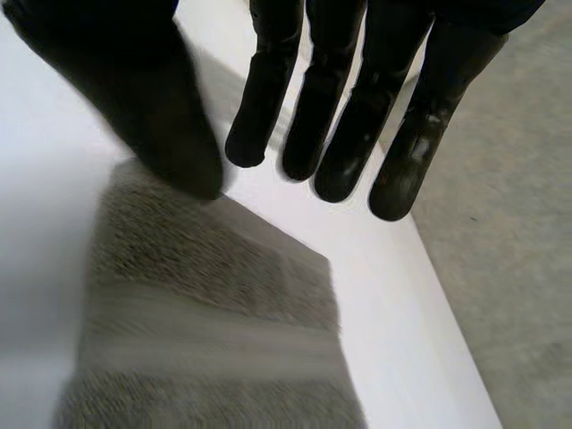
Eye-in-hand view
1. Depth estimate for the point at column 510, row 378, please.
Approximately 52.4 cm
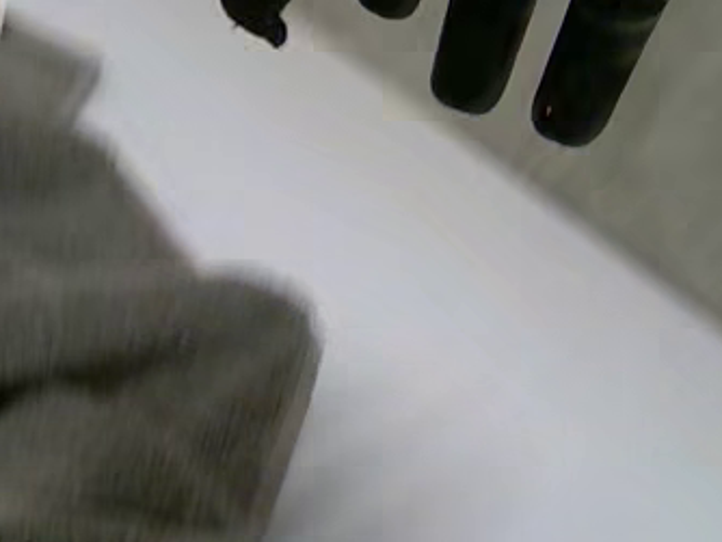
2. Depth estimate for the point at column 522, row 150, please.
Approximately 66.2 cm
